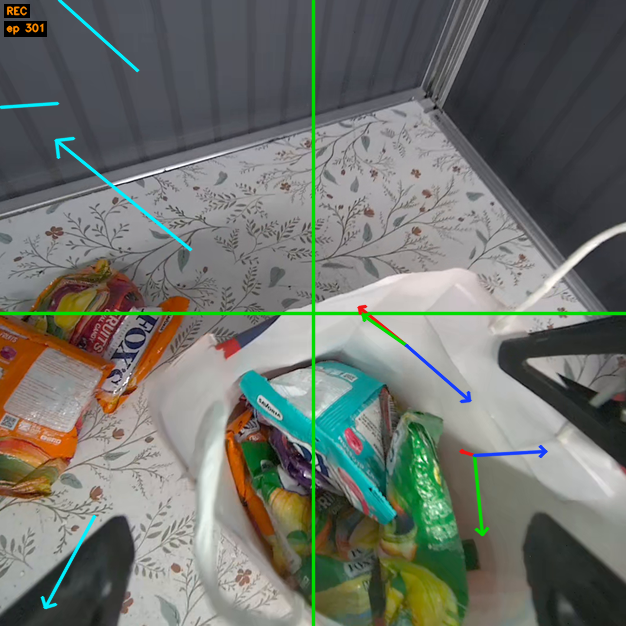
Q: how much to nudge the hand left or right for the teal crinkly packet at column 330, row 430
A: Close to 5 mm to the right.
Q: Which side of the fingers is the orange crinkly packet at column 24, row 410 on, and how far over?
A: 268 mm to the left, more or less.
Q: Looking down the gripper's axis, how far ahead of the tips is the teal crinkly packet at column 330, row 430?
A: The teal crinkly packet at column 330, row 430: 136 mm.
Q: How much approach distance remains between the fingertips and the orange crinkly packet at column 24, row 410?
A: About 223 mm.
